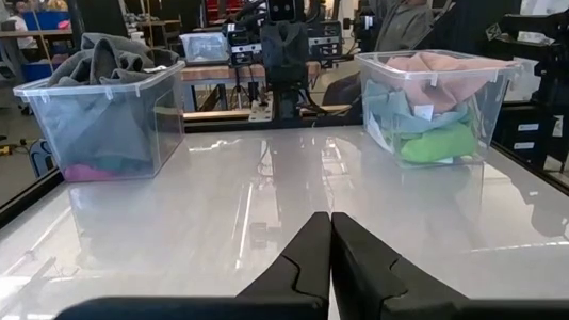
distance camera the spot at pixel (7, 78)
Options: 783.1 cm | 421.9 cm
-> 421.9 cm
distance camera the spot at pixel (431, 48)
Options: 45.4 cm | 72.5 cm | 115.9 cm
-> 72.5 cm
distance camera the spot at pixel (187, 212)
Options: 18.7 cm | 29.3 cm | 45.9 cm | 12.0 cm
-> 45.9 cm
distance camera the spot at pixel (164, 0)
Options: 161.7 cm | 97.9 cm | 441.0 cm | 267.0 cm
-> 441.0 cm
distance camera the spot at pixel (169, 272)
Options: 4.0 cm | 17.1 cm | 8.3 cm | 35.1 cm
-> 35.1 cm
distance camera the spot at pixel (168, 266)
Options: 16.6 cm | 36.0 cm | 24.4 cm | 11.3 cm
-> 36.0 cm
